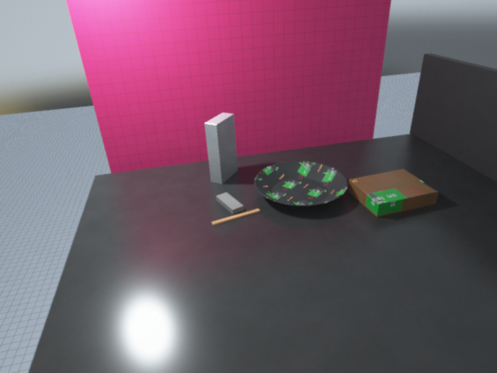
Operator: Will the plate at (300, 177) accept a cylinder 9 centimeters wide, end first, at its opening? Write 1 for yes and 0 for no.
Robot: 1
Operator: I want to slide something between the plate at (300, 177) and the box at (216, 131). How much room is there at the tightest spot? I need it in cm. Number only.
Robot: 8
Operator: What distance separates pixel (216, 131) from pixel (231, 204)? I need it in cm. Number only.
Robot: 16
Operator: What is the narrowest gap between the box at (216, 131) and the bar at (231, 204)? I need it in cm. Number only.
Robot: 6
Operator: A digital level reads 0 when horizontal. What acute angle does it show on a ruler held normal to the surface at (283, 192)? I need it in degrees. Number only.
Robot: 90
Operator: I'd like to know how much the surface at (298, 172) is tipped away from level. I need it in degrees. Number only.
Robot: 33
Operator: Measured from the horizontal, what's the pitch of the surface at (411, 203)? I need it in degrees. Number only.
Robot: 90
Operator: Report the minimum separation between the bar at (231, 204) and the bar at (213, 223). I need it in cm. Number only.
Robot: 1
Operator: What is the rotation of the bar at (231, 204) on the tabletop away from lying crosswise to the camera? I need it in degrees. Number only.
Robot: 57
